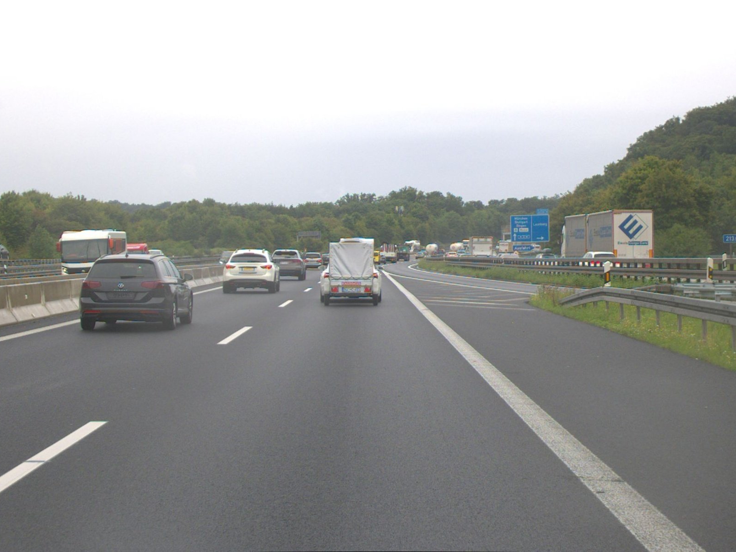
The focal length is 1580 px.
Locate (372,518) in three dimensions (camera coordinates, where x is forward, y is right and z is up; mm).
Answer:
(9034, 26, -1377)

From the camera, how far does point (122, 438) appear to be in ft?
42.4

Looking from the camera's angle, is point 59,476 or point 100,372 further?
point 100,372

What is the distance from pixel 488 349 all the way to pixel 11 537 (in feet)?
55.2

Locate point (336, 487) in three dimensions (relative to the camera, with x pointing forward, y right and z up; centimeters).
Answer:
(1021, -21, -136)

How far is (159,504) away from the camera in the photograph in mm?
9595

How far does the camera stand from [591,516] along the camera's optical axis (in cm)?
922

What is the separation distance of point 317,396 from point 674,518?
7807 millimetres

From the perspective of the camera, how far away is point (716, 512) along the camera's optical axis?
9.40m

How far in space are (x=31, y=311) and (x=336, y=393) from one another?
1753 centimetres

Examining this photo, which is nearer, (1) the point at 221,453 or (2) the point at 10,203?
(1) the point at 221,453

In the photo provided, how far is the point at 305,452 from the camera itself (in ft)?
39.3

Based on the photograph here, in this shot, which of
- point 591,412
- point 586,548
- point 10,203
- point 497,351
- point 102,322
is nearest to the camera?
point 586,548

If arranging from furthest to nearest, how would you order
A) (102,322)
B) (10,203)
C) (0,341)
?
(10,203) > (102,322) > (0,341)

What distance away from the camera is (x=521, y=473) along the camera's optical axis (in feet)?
35.7

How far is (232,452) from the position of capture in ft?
39.4

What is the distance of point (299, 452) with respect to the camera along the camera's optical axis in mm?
12080

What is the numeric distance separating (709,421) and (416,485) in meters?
5.07

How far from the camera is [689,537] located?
28.3ft

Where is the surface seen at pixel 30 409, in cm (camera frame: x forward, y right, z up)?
(1553, -332, -130)

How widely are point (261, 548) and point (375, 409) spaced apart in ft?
22.9

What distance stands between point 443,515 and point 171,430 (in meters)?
4.75
